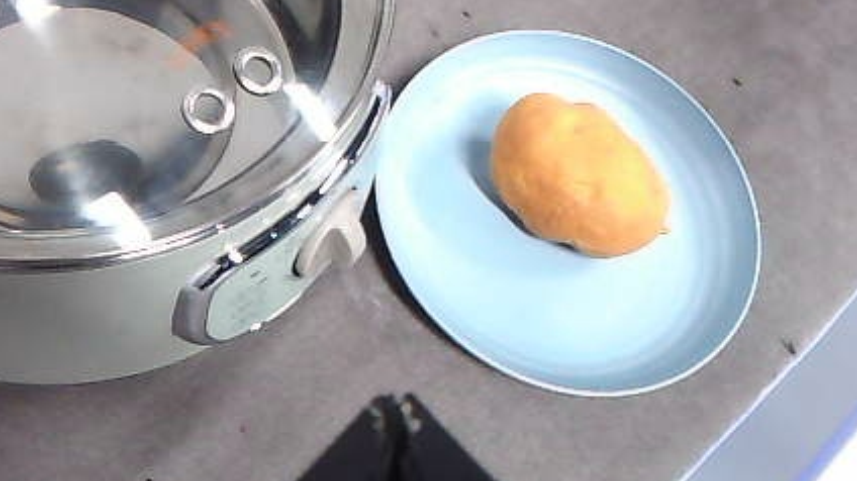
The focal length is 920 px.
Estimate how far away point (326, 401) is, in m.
0.41
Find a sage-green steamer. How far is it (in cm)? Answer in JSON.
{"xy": [37, 330], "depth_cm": 30.8}
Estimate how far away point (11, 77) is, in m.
0.40
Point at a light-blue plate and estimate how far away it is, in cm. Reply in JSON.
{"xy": [583, 320], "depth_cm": 44.1}
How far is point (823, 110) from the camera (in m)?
0.54
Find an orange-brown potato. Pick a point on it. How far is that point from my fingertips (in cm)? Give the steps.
Where the fingertips would meet: pixel (394, 424), depth: about 13.3 cm
Orange-brown potato: pixel (579, 172), depth: about 42.4 cm
Ahead = object depth - fingertip depth = 42.4 - 13.3 = 29.1 cm
Right of the fingertips: about 8.5 cm
Down from the fingertips: about -5.8 cm
Distance = sqrt(ahead^2 + right^2 + down^2) = sqrt(29.1^2 + 8.5^2 + (-5.8)^2) = 30.9 cm
